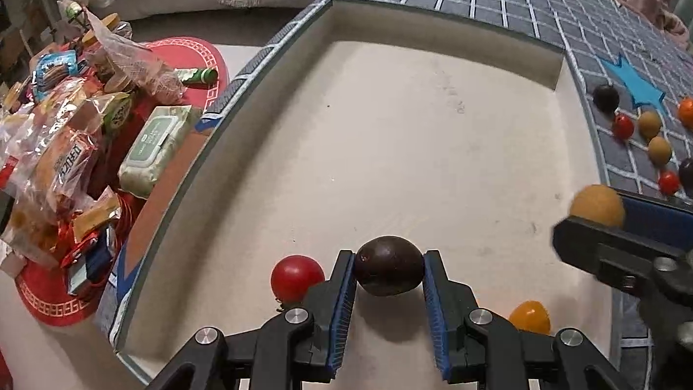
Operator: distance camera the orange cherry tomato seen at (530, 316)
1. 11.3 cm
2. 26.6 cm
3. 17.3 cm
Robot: 1
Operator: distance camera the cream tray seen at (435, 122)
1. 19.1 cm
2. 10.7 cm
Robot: 1
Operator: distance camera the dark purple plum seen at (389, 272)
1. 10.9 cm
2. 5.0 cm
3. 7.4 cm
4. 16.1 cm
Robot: 1
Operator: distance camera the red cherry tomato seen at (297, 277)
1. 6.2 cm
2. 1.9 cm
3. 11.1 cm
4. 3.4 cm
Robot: 3
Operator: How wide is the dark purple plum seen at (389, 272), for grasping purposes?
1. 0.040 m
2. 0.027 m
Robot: 2
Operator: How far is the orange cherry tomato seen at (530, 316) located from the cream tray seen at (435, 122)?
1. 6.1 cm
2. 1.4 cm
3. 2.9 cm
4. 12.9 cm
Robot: 4
